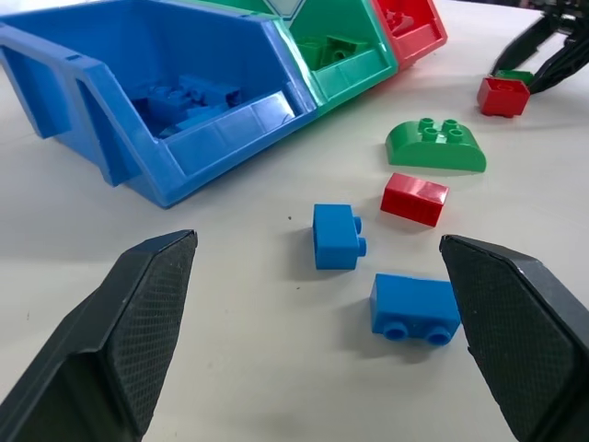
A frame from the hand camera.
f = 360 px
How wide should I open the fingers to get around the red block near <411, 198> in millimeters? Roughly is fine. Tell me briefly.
I'd say 31 millimetres.
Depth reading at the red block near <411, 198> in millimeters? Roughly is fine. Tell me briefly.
Approximately 194 millimetres.
